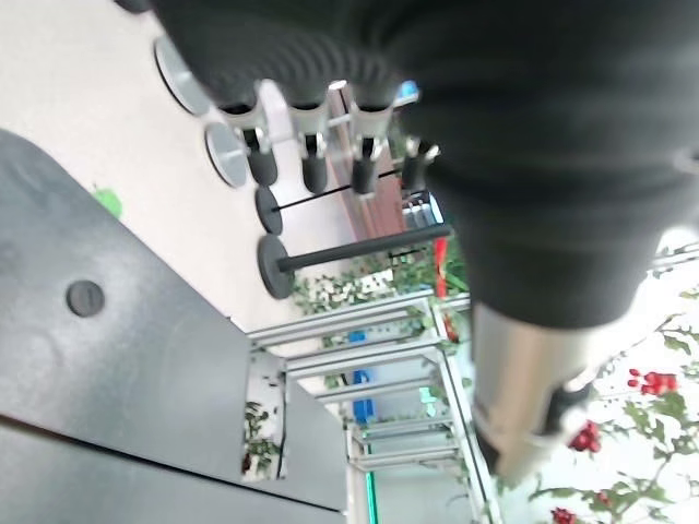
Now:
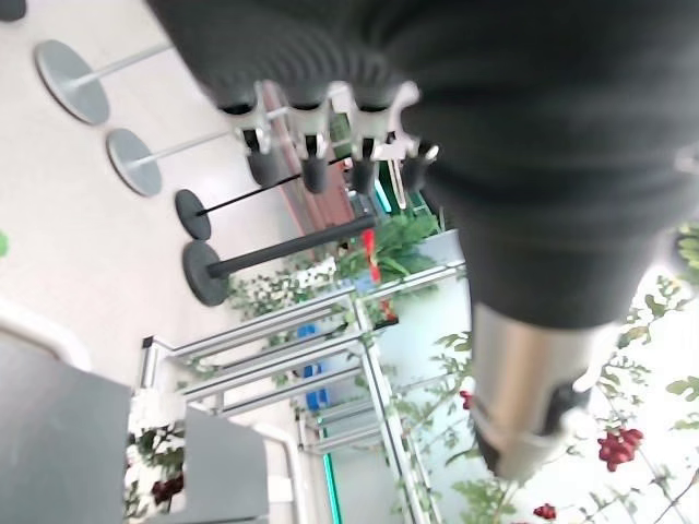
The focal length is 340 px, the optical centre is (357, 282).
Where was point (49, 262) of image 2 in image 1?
[150, 232]
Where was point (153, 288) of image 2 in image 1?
[231, 273]
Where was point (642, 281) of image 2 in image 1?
on the gripper
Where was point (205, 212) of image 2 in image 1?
[279, 209]
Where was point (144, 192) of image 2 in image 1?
[232, 183]
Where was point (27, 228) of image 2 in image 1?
[135, 198]
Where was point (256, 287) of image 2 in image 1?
[318, 287]
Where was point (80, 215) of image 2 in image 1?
[178, 194]
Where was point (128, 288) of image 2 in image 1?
[211, 269]
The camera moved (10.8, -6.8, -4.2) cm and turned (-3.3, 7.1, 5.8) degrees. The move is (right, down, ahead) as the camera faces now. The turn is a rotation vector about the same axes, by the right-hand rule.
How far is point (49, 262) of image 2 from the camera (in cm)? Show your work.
Match in image 1: (150, 232)
Lens distortion: small
With the camera's turn undone = (150, 232) rotated by (3.3, -7.1, -5.8) degrees = (79, 232)
Disparity in x = 79 - 49 = 30 px
Pixels from centre = 79 - 357 = -278 px
Depth = (focal length * move right - pixels from centre * move ahead) / disparity = (340 * 10.8 - (-278) * (-4.2)) / 30 = (3672 - 1167.6) / 30 = 2504.4 / 30 = 83.5 cm
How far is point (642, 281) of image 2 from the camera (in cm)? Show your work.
Match in image 1: it moves with the camera, so can't triangulate
Depth ≈ 7.1 cm
